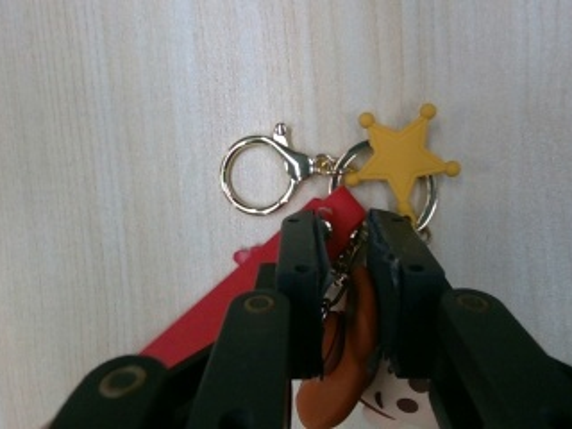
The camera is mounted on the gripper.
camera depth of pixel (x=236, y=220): 11.9 centimetres
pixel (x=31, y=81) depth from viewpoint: 12.8 centimetres
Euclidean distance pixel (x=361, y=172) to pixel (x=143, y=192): 6.8 centimetres
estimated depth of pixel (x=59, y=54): 12.5 centimetres
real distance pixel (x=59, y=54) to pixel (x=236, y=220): 7.6 centimetres
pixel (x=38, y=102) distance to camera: 12.8 centimetres
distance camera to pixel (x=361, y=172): 10.6 centimetres
